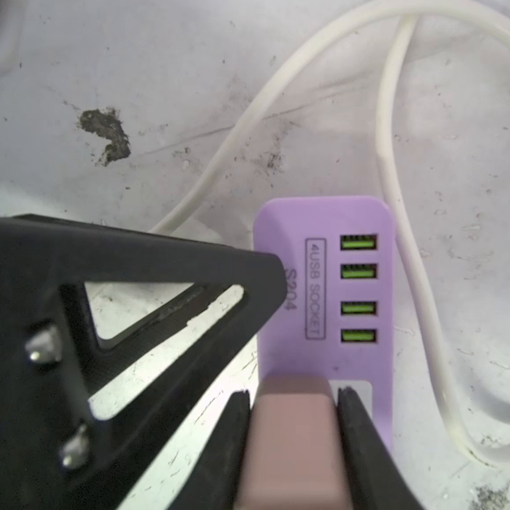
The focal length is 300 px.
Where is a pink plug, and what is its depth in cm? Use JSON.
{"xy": [292, 442], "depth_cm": 7.0}
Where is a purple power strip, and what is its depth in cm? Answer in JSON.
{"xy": [285, 342], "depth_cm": 10.2}
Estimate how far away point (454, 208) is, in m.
0.138
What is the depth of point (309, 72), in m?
0.143
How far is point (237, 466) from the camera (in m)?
0.070
